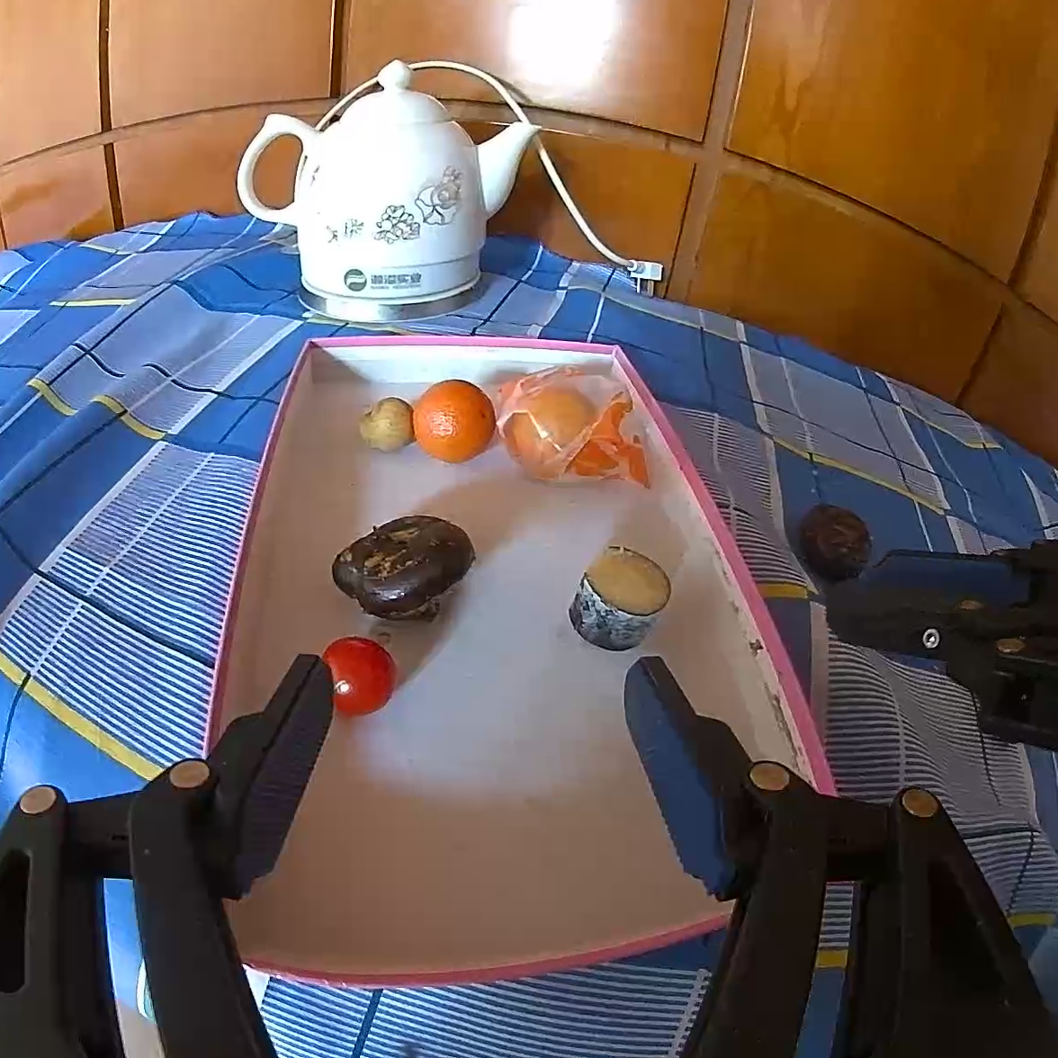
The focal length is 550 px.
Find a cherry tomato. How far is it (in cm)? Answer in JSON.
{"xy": [363, 671], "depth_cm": 16.4}
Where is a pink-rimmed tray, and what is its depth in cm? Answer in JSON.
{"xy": [479, 829], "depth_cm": 15.1}
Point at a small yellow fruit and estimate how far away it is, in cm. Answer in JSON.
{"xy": [389, 420], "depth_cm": 25.8}
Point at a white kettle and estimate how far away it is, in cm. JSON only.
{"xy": [393, 201], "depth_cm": 33.0}
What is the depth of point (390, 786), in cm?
15.9
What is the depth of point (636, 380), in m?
0.295
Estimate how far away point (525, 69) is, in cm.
39.4
